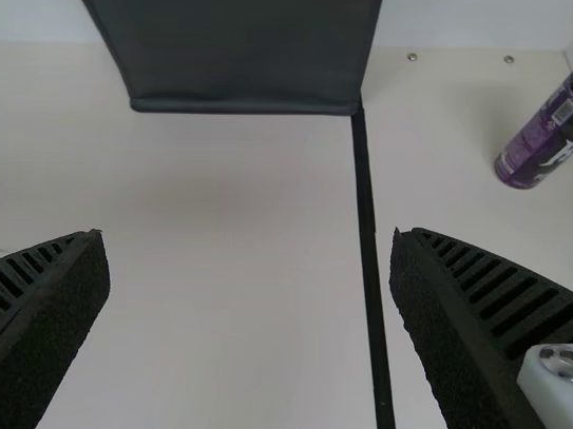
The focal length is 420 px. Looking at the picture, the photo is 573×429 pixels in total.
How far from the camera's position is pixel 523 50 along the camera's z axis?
594 mm

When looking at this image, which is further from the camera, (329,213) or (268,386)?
(329,213)

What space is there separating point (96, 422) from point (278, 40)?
1.359ft

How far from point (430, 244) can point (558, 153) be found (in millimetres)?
403

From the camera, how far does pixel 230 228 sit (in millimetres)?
463

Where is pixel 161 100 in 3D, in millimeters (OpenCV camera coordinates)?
(-157, -143, 518)

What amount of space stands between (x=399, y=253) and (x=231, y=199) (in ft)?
1.250

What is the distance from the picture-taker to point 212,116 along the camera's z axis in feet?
1.731

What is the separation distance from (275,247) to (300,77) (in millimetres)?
199

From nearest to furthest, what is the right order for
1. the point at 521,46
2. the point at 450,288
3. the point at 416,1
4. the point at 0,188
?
the point at 450,288 < the point at 0,188 < the point at 416,1 < the point at 521,46

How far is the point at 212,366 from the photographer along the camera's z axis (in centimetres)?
40.1

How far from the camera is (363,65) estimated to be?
47.0 centimetres

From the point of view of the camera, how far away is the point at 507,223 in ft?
1.563

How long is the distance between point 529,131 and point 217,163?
1.130ft

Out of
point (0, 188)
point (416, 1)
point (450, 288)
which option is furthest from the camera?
point (416, 1)

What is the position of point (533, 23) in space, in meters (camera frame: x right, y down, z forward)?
(0.332, -0.257, 0.557)

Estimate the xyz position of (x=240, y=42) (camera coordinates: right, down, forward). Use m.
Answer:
(-0.049, -0.182, 0.436)

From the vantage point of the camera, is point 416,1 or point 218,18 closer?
point 218,18

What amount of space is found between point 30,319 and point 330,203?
41.8 cm

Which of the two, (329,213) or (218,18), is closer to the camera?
(218,18)

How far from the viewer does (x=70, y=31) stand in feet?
1.842

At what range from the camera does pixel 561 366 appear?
0.203ft

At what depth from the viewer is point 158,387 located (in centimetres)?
39.1
